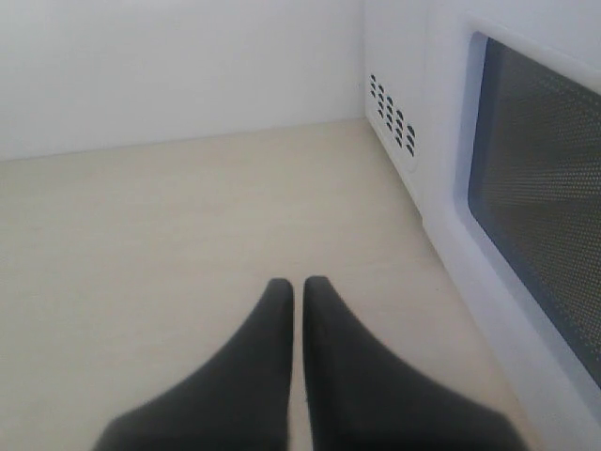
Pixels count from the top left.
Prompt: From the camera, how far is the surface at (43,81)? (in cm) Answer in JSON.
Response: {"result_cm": 58.0}

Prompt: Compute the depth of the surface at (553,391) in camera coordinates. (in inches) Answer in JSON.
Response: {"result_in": 9.5}

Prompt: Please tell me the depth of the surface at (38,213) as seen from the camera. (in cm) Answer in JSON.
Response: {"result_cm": 51.4}

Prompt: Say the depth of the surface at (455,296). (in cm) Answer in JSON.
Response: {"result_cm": 35.5}

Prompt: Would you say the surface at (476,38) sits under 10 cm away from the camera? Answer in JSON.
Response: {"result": false}

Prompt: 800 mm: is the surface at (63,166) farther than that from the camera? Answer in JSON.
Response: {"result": false}

